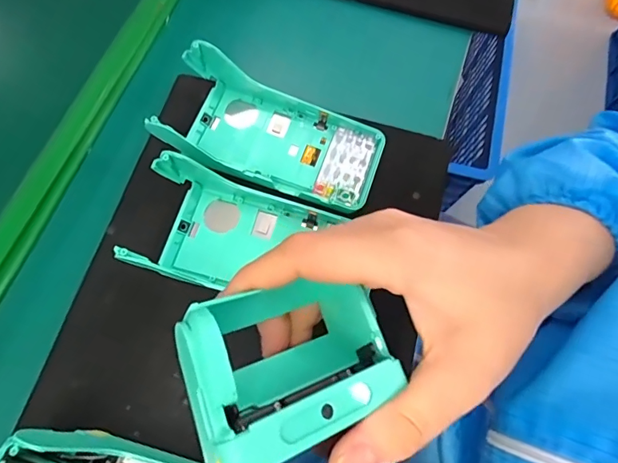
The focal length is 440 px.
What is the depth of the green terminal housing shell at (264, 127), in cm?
34.5
